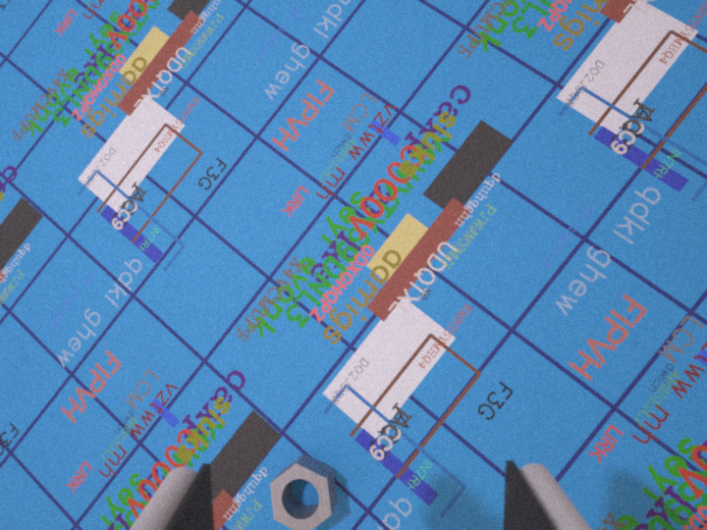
The distance from the camera to the point at (x=644, y=308) is 185 millimeters.
The real-world distance between the nut at (x=299, y=510) and the point at (x=610, y=94) is approximately 235 millimeters.
As for the point at (x=296, y=87) and the nut at (x=299, y=510), the farther away is the point at (x=296, y=87).
In the real scene, the point at (x=296, y=87) and the point at (x=644, y=308) are separated by 193 millimeters, point to point.
Relative to the camera, the point at (x=221, y=340) sits at a depth of 213 millimeters.
The depth at the point at (x=610, y=94) is 197 millimeters.
The range from the camera to the point at (x=541, y=308) is 192 millimeters.
Seen from the camera, the point at (x=65, y=315) lies at a depth of 227 millimeters.
